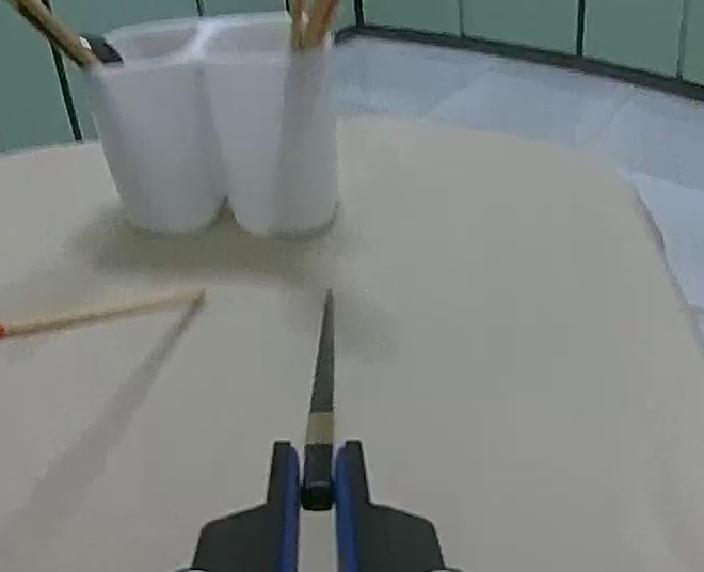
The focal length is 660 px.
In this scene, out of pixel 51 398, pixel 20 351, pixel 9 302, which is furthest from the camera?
pixel 9 302

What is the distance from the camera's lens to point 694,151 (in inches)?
63.31

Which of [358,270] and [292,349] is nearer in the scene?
[292,349]

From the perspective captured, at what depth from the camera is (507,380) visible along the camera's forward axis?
298 mm

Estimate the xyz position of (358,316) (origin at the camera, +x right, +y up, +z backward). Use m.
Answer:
(0.004, -0.016, -0.341)

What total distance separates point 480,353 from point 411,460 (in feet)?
0.239

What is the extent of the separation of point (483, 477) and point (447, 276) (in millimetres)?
137

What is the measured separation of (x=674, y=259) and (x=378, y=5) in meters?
1.740

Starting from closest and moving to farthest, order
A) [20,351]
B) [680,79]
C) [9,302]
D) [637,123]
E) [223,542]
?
1. [223,542]
2. [20,351]
3. [9,302]
4. [637,123]
5. [680,79]

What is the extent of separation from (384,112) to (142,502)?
173.4 centimetres

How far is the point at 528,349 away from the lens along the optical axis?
0.313m

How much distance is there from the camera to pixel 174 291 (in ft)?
1.207

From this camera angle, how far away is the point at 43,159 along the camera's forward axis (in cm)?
53.9

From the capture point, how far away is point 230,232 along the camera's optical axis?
0.414 m

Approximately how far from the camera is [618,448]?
260 millimetres

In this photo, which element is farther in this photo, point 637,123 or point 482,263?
point 637,123

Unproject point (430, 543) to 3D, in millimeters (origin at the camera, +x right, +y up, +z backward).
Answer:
(12, -38, -92)

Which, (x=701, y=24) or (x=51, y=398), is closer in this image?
(x=51, y=398)

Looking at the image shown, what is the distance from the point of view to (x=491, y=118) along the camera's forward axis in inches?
70.68

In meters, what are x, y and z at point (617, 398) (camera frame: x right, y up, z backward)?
(0.123, -0.051, -0.282)

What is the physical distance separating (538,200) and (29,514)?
0.355 metres

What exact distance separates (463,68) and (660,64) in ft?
2.265

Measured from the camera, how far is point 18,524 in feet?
0.790
